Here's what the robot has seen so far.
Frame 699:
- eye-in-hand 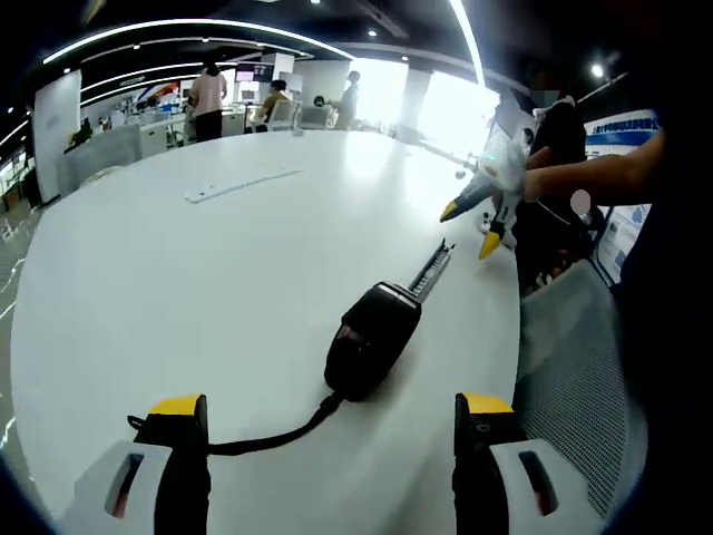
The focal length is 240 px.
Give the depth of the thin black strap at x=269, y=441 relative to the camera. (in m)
It's 0.143 m away.
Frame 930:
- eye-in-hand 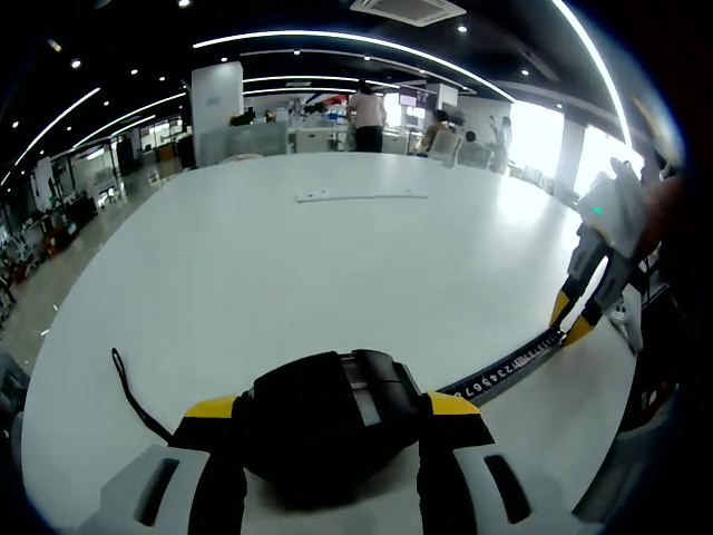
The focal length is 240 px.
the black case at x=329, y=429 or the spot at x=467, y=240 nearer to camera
The black case at x=329, y=429, I think.
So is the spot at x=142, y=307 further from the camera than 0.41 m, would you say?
nope
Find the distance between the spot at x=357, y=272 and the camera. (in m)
Around 0.265 m.
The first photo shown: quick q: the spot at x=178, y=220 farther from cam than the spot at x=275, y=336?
yep
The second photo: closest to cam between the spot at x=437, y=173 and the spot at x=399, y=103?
The spot at x=437, y=173, I think.
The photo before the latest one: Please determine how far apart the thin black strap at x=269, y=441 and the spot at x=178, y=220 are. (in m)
Roughly 0.368 m in a straight line.
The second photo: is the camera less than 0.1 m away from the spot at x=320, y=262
nope
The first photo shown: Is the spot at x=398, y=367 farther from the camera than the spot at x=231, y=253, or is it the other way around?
The spot at x=231, y=253 is more distant.
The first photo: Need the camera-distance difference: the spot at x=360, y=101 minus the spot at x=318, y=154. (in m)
by 3.557 m
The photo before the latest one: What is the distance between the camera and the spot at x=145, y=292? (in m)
It's 0.209 m away.
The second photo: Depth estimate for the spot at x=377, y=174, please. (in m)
About 0.633 m.
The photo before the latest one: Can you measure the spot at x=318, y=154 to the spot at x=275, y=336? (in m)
They're about 0.765 m apart.
